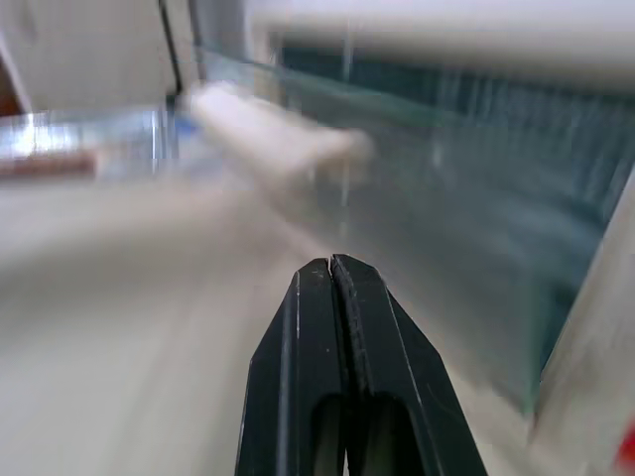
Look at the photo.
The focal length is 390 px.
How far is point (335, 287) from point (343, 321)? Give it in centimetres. 1.0 centimeters
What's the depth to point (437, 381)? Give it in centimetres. 6.0 centimeters
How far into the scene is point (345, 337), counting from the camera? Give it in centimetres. 6.8 centimeters
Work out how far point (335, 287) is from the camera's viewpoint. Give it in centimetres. 7.9 centimeters
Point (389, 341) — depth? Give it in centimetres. 6.4 centimeters
